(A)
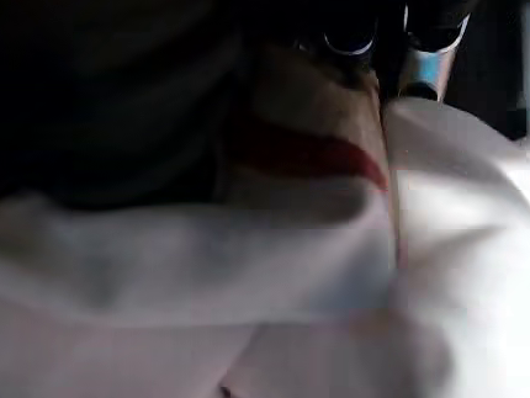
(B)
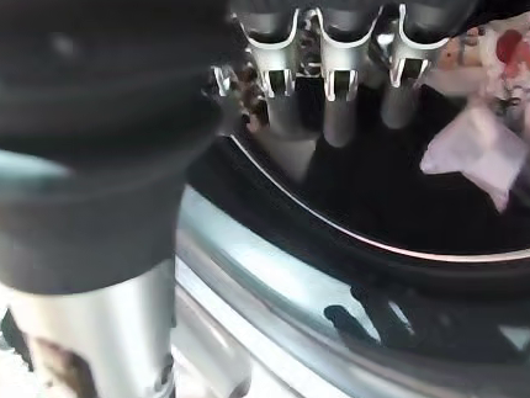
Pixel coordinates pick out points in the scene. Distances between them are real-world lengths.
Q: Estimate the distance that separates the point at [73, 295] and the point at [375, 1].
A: Roughly 8.2 cm.
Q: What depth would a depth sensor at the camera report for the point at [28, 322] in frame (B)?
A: It's 7.6 cm away.
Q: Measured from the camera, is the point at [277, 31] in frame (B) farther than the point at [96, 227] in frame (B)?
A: Yes
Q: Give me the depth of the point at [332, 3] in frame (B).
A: The camera is 8.2 cm from the point at [332, 3] in frame (B).
